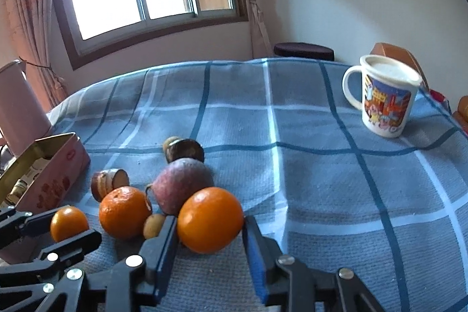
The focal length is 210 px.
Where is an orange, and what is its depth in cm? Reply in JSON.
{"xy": [210, 219], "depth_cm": 10.4}
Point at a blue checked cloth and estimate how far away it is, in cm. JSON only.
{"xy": [341, 194], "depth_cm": 16.1}
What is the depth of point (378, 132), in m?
0.21
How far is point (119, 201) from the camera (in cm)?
15.2
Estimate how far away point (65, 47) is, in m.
0.81
